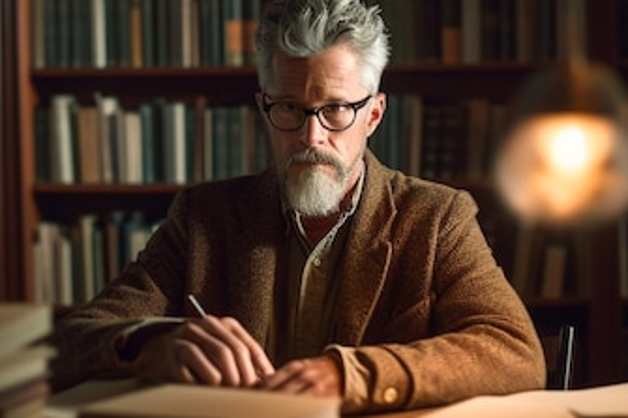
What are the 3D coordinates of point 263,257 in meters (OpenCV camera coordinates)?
(-0.09, 0.09, 2.18)

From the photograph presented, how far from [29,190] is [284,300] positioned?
1.65 m

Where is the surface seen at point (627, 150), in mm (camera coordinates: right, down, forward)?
(299, -55, 1183)

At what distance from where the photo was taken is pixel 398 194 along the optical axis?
87.5 inches

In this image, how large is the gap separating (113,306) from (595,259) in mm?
1916

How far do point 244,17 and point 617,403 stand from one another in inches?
93.0

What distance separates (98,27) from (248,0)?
1.48ft

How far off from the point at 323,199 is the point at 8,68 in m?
1.77

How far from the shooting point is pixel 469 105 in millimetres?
3657

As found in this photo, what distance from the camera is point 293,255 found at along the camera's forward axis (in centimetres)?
224

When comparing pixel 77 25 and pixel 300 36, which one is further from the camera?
pixel 77 25

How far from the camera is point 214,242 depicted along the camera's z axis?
223 cm

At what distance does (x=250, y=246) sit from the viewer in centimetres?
219

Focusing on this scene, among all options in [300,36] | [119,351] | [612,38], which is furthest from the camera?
[612,38]

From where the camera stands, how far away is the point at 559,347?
7.02ft

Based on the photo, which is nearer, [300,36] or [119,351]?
[119,351]

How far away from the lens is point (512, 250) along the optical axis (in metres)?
3.65

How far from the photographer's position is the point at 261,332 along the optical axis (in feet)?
7.07

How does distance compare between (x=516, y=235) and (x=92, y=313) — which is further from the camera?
(x=516, y=235)

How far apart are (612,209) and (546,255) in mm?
2486

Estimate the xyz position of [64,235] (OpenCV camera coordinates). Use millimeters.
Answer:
(-755, 79, 3766)

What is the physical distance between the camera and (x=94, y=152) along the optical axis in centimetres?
369

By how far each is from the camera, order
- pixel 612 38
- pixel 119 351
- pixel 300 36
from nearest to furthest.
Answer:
1. pixel 119 351
2. pixel 300 36
3. pixel 612 38
